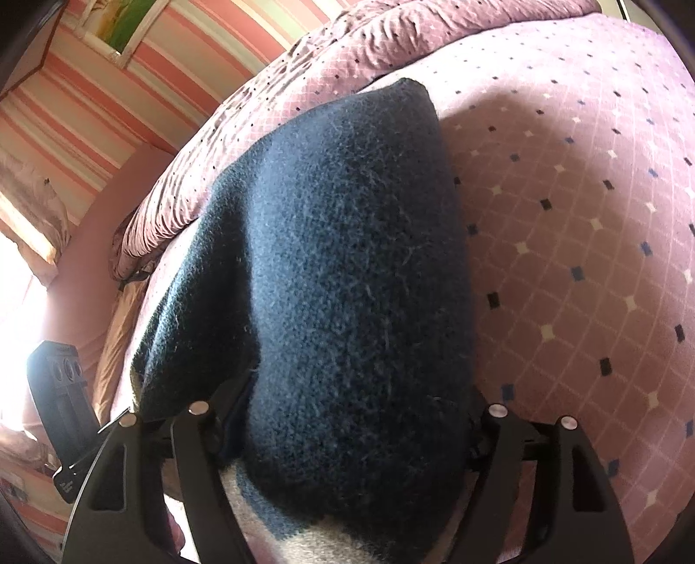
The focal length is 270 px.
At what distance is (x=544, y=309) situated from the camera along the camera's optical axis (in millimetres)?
106

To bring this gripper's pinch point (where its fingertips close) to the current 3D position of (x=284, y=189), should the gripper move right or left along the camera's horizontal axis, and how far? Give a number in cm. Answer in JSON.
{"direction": "left", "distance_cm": 3.3}

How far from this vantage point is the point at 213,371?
11.9 centimetres

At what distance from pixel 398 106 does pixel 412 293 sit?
0.13 meters

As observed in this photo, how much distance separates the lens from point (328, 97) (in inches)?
17.38

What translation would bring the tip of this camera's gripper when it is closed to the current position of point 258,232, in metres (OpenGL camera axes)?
(-0.047, 0.064, -0.001)

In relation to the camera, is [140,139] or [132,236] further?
[140,139]

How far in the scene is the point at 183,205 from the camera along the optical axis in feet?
2.17

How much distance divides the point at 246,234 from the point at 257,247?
2.5 centimetres

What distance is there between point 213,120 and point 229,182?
643mm

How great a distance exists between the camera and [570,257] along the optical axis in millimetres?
105

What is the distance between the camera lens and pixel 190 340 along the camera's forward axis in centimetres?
12.3

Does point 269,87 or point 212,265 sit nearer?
point 212,265

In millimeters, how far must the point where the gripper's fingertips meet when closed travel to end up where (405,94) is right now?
170

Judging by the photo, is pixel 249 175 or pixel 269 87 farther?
pixel 269 87

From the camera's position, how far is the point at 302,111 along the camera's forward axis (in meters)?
0.46

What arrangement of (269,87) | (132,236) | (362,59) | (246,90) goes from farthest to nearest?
(132,236)
(246,90)
(269,87)
(362,59)

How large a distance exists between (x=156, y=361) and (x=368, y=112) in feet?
0.61

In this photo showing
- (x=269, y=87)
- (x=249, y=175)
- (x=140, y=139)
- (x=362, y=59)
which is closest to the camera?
(x=249, y=175)

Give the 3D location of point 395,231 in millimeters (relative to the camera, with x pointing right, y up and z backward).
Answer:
(16, 18, -86)

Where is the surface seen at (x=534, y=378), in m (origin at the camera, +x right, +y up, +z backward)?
(0.085, -0.043, -0.095)

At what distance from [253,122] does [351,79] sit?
0.763 ft

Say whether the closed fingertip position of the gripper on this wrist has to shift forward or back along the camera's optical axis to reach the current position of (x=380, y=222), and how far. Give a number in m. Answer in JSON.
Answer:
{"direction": "back", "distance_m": 0.041}

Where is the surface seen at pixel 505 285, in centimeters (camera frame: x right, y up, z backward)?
(8.4, 0.0, -12.5)

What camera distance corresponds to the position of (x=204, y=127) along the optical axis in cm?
62.9

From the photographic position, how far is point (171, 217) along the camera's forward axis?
70.0cm

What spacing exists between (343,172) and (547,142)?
0.539 feet
